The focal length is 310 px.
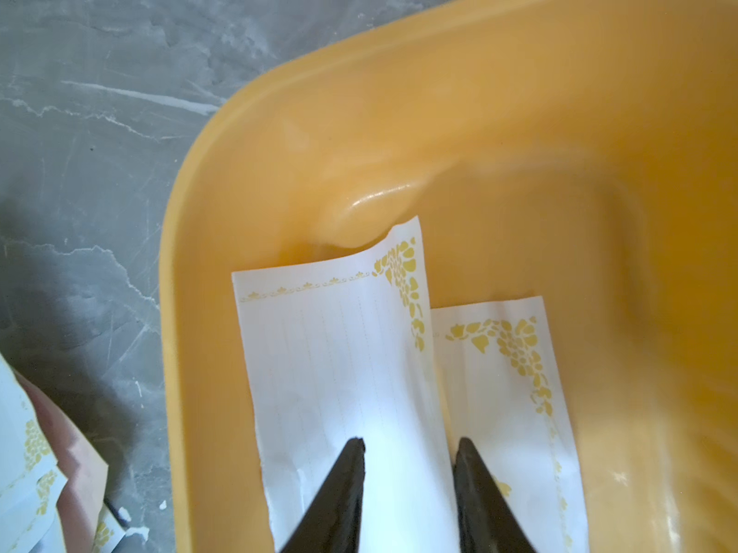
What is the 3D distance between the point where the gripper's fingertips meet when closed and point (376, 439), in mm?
36

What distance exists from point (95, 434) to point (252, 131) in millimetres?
214

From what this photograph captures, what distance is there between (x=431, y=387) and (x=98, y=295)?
21.2cm

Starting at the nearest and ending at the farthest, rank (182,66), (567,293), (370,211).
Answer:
(567,293)
(370,211)
(182,66)

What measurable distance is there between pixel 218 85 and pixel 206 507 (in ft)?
0.624

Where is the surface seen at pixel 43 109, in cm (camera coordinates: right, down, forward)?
(-21.8, -10.5, 23.7)

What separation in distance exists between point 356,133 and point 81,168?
213 millimetres

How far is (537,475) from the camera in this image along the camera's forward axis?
4.43 inches

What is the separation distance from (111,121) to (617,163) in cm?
27.8

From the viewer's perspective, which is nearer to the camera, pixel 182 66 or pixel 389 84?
pixel 389 84

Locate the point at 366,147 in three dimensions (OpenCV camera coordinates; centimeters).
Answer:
(0.0, -4.3, 11.2)

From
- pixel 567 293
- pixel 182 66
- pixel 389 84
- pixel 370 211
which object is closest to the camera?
pixel 389 84

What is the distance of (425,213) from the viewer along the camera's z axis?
0.424ft

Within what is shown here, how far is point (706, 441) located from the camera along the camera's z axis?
0.090 metres

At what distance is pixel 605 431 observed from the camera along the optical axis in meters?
0.107

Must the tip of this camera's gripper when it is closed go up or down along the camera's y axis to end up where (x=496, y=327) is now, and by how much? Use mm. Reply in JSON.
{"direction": "up", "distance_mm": 32}

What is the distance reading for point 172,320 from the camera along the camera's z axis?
3.97 inches

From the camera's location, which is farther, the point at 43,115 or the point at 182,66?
the point at 43,115

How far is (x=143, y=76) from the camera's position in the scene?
20.6cm

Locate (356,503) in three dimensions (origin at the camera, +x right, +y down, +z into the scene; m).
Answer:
(-0.003, 0.058, 0.085)

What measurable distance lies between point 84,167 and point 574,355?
29.5cm

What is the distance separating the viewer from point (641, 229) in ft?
0.340

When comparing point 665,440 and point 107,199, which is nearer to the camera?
point 665,440

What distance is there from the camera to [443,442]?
4.65 inches

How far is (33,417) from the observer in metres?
0.192

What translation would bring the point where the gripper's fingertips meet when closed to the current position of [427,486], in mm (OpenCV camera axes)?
(13, 29, 30)

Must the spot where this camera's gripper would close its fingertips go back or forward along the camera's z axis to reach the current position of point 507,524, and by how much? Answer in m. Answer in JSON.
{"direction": "back", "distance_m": 0.033}
